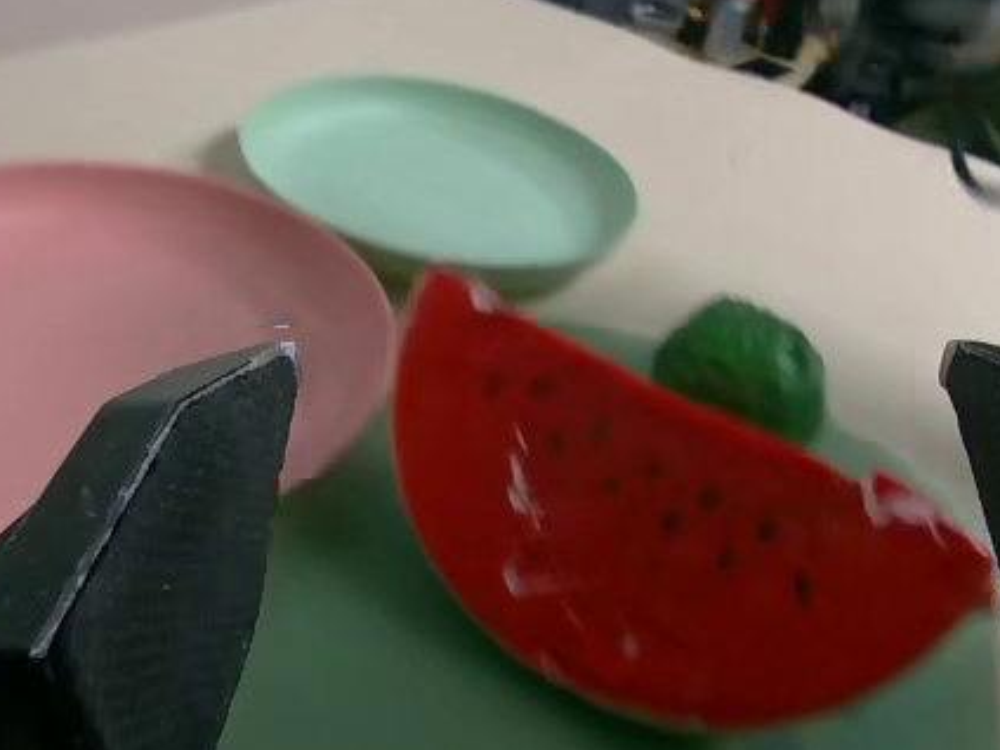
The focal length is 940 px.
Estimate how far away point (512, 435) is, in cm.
23.7
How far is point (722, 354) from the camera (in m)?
0.308
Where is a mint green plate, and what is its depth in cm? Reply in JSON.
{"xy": [432, 170], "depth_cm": 47.8}
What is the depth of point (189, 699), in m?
0.072
